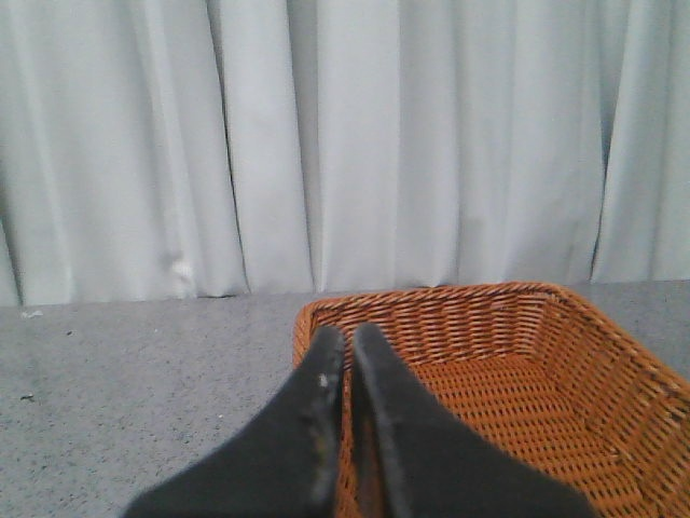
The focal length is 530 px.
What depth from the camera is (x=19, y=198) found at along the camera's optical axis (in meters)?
0.645

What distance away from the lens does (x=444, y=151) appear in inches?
24.52

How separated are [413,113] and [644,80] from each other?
0.253 meters

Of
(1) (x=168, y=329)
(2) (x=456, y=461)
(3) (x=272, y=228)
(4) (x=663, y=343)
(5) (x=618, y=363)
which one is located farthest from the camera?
(3) (x=272, y=228)

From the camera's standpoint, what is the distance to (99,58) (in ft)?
1.885

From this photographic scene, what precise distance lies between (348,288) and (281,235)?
0.111m

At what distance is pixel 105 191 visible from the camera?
62.7 cm

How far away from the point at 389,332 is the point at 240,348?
16.2cm

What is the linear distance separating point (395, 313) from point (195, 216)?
28.1 centimetres

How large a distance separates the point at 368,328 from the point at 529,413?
0.333 m

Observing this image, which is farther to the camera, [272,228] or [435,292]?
[272,228]

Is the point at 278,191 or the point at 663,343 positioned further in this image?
the point at 278,191

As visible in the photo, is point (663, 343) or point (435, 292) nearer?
point (435, 292)

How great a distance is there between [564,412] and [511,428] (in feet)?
0.153

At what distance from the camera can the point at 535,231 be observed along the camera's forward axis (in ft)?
2.081

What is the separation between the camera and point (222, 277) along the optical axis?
2.157ft

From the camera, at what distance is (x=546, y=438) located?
366mm

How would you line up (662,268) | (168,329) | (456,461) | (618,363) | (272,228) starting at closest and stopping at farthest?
(456,461) → (618,363) → (168,329) → (272,228) → (662,268)

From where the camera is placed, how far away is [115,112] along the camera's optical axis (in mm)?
595

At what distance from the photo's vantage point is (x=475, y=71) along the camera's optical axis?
61.4 centimetres

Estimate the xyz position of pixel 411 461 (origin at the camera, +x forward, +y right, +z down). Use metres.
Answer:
(0.060, 0.007, 0.025)

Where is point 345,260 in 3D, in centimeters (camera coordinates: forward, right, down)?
(66.0, 0.0, 2.9)

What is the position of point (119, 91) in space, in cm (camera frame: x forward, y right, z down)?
(58.8, -24.8, -16.0)
